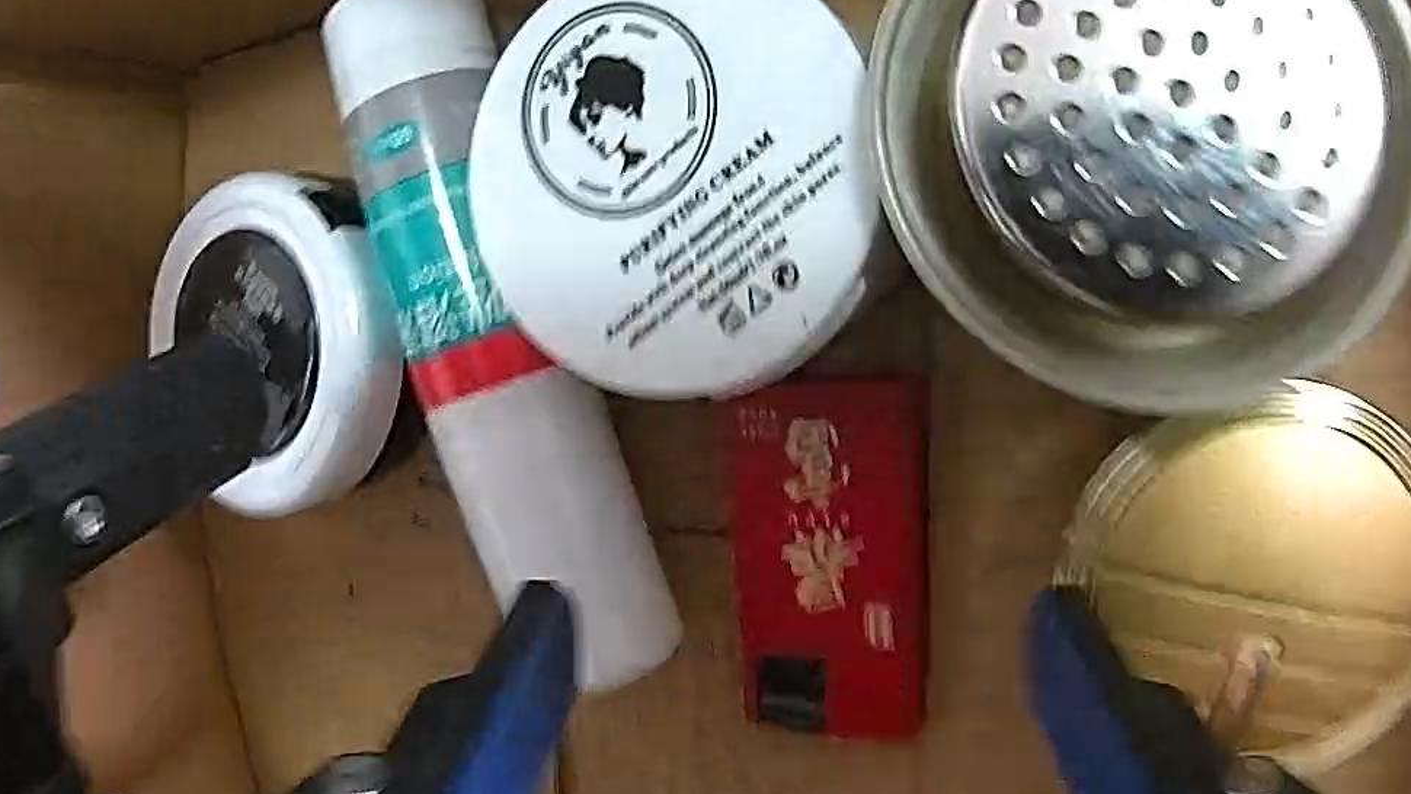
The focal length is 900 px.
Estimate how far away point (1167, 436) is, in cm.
11.4
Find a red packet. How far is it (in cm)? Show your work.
Location: (825, 467)
Opposite edges: (733, 560), (924, 558)
Apparent size = sqrt((924 - 733)^2 + (560 - 558)^2) = 191 px
Physical size: about 3.4 cm
Depth = focal length * physical size / apparent size = 900 * 3.4 / 191 = 16.0 cm
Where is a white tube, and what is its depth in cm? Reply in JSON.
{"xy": [527, 447], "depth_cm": 15.1}
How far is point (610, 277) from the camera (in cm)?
12.9
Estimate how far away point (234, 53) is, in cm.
18.7
